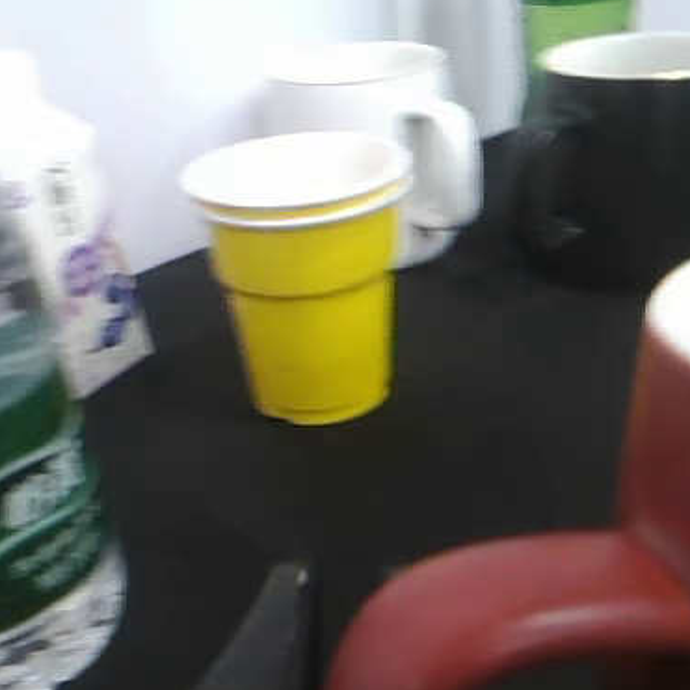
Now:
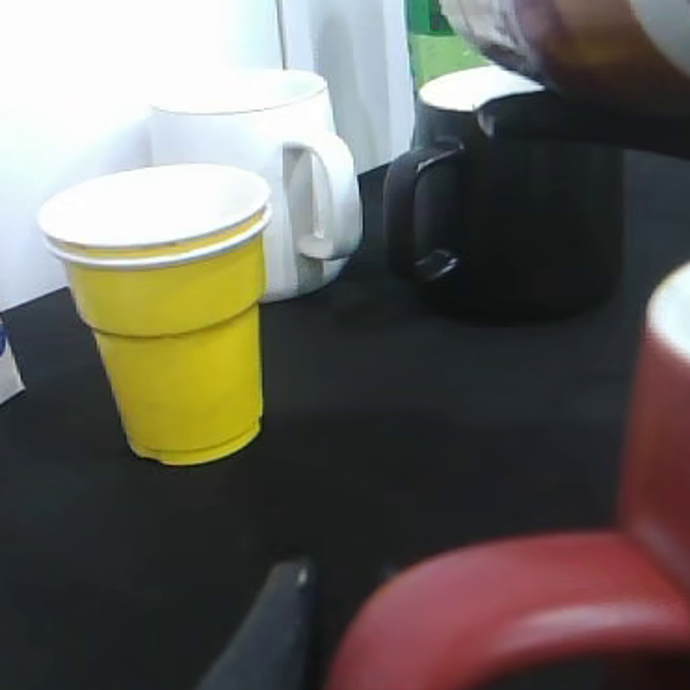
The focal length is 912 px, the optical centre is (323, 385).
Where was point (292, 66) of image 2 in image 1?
[403, 37]
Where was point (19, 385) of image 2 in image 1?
[151, 348]
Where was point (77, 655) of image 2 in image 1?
[230, 598]
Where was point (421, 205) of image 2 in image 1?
[545, 174]
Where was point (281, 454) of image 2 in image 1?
[409, 417]
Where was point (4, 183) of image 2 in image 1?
[127, 154]
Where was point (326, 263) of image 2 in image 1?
[440, 233]
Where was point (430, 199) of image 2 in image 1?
[554, 168]
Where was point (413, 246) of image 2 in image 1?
[535, 216]
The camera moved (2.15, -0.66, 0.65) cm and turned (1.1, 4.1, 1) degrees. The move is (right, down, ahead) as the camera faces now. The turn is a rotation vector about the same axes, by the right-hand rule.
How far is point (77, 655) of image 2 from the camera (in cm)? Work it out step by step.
Match in image 1: (230, 598)
Lens distortion: small
With the camera's turn undone = (230, 598) rotated by (-1.1, -4.1, -1) degrees = (167, 621)
Disparity in x = 167 - 77 = 90 px
Pixels from centre = 167 - 323 = -156 px
Depth = (focal length * move right - pixels from centre * move ahead) / disparity = (912 * 2.15 - (-156) * 0.65) / 90 = (1960.8 - (-101.4)) / 90 = 2062.2 / 90 = 22.9 cm
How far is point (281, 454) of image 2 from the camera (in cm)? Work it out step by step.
Match in image 1: (409, 417)
Lens distortion: small
With the camera's turn undone = (409, 417) rotated by (-1.1, -4.1, -1) degrees = (344, 433)
Disparity in x = 344 - 281 = 63 px
Pixels from centre = 344 - 323 = 21 px
Depth = (focal length * move right - pixels from centre * move ahead) / disparity = (912 * 2.15 - 21 * 0.65) / 63 = (1960.8 - 13.65) / 63 = 1947.15 / 63 = 30.9 cm
